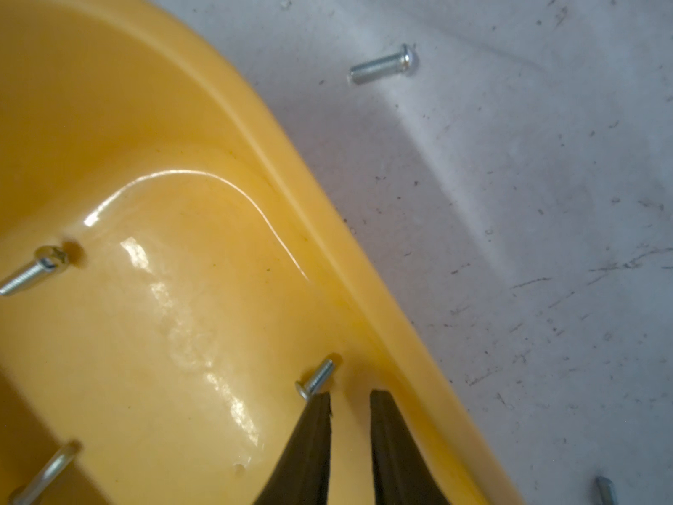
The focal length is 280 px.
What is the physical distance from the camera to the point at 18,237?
0.328ft

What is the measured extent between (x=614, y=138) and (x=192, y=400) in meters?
0.205

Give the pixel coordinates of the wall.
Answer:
(282, 144)

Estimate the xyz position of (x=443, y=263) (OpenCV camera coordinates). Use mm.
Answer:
(46, 4, 120)

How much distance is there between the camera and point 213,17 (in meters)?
0.109

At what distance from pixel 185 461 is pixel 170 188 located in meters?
0.099

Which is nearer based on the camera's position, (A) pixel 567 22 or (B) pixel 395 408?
(B) pixel 395 408

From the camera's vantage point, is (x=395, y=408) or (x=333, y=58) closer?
(x=395, y=408)

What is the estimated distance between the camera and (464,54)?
11.4 centimetres

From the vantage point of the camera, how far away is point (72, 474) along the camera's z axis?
114 millimetres

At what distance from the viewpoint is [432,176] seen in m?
0.117

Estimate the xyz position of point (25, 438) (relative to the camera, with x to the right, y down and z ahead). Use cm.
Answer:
(-11.4, 6.4, 11.0)

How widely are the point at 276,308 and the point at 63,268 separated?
2.95 inches

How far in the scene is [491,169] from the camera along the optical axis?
0.118 m

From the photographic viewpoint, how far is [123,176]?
101mm

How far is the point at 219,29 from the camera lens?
4.32 inches
